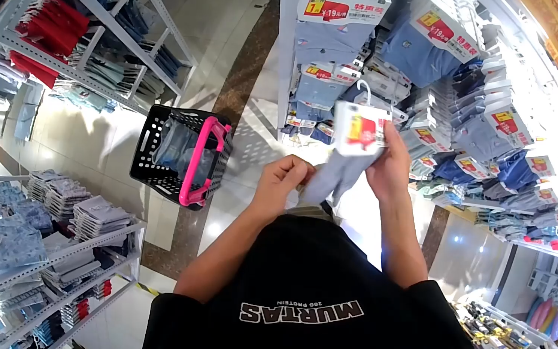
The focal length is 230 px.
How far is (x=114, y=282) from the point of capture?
4.329 ft

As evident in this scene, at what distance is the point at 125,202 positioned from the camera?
1564 mm

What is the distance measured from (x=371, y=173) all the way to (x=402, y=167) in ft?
0.20

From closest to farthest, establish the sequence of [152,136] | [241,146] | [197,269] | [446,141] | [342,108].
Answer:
[342,108] → [197,269] → [446,141] → [152,136] → [241,146]

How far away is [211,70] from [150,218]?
47.74 inches

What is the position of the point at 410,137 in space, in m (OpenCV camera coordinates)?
(0.350, -0.108, 0.540)

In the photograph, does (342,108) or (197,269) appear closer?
(342,108)

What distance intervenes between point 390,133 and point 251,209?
0.24 metres

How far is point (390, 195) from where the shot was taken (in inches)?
13.28

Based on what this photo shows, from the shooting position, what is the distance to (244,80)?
1607 millimetres

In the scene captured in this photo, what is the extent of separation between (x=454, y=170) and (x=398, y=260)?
44.2cm

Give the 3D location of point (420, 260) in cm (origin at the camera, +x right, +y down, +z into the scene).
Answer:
(26.4, 15.5, 34.6)

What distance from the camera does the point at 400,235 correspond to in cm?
34.7

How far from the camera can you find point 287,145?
1.51 meters

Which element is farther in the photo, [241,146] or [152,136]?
[241,146]

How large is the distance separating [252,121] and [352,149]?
4.513ft

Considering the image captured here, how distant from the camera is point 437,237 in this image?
1732mm

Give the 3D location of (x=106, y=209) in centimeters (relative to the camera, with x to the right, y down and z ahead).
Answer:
(-114.7, 18.9, 118.4)

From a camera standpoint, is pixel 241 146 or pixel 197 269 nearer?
pixel 197 269

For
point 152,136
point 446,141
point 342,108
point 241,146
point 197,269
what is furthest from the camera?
point 241,146

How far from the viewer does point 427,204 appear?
1670 millimetres

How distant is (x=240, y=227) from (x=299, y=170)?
132 mm

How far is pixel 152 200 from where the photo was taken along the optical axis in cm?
156.4
